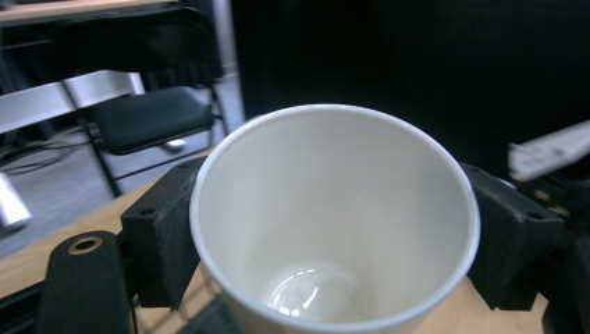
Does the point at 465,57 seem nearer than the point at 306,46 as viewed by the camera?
Yes

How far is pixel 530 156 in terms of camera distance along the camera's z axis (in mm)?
266

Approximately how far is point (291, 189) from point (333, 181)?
0.02m

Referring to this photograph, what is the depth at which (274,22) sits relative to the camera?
125.2 cm

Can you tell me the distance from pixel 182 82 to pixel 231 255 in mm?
2182

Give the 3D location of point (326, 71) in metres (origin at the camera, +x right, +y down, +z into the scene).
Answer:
(0.124, -0.380, 1.199)

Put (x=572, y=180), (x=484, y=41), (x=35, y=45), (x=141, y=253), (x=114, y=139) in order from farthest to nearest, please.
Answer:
(x=35, y=45), (x=114, y=139), (x=484, y=41), (x=572, y=180), (x=141, y=253)

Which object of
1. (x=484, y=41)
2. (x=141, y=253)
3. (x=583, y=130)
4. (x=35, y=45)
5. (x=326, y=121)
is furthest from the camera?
(x=35, y=45)

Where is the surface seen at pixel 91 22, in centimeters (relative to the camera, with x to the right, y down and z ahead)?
(-49.4, -34.9, 72.5)

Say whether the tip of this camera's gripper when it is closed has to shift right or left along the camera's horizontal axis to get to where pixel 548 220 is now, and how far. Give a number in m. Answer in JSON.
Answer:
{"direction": "right", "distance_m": 0.045}

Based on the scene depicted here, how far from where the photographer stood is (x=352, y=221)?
0.399 ft

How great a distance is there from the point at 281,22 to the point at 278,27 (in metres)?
0.05

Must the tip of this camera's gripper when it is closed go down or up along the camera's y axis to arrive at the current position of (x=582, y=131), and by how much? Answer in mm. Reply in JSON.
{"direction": "up", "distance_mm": 39}

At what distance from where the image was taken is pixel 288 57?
1.29 metres

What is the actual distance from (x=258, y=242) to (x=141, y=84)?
1902 mm

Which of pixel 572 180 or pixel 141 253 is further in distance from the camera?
pixel 572 180

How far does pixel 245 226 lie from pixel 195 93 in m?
1.13

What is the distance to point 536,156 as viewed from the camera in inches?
10.39

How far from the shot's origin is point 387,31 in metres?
0.93

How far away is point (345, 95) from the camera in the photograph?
1165 millimetres

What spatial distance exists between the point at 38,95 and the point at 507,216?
5.851 feet

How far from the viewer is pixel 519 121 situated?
72.9 centimetres

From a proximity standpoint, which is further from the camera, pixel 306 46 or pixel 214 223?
pixel 306 46

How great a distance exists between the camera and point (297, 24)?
3.921ft

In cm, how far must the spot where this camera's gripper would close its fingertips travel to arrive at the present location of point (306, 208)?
1.3

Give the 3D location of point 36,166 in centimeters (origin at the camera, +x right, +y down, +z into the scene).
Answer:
(-131.0, -0.5, 151.9)

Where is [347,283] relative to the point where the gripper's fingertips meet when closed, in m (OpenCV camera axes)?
(0.013, 0.043, 0.018)
